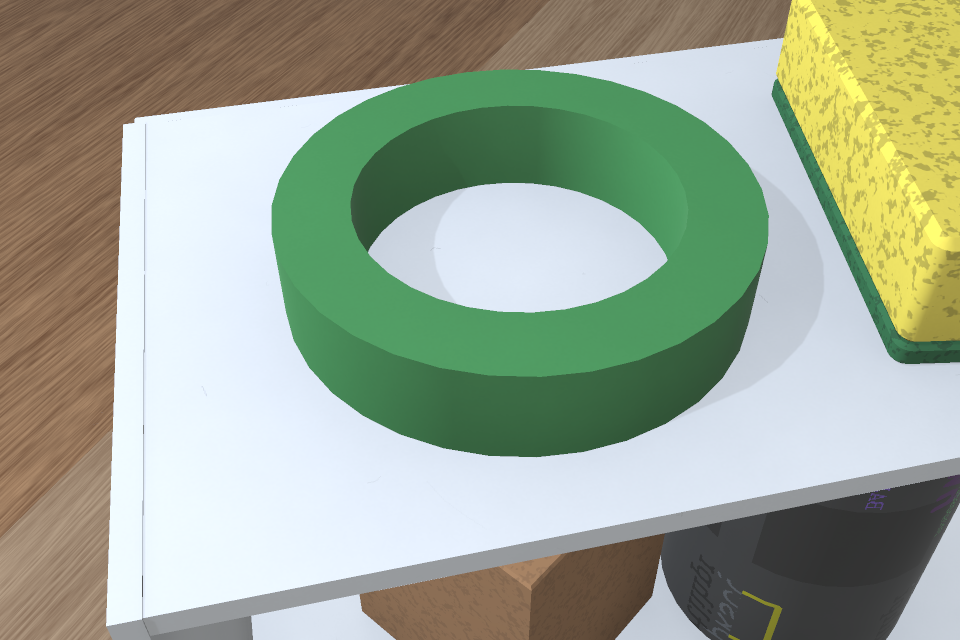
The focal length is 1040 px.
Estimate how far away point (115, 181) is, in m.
1.60
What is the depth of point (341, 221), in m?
0.23
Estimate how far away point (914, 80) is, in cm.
25.0
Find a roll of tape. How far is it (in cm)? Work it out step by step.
Position in the image: (519, 357)
Endpoints: (277, 263), (762, 263)
Apparent size = 762 - 277 = 485 px
Physical size ≈ 10.2 cm
Distance from the camera = focal length * physical size / apparent size = 1040 * 10.2 / 485 = 21.9 cm
